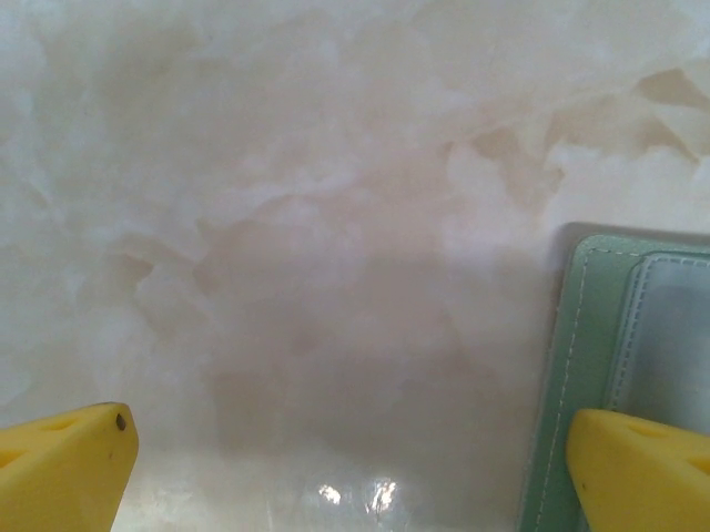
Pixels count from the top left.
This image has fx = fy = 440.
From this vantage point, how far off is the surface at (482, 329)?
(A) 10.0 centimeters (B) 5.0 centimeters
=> (A) 10.0 centimeters
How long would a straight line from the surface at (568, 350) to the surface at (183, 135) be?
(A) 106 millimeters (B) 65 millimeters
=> (A) 106 millimeters
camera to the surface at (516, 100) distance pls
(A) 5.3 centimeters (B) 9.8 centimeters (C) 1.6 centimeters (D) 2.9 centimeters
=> (B) 9.8 centimeters
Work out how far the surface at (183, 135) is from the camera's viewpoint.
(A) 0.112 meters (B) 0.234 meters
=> (A) 0.112 meters
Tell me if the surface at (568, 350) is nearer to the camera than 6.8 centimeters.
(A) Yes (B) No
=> (B) No
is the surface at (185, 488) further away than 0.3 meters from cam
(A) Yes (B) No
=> (B) No
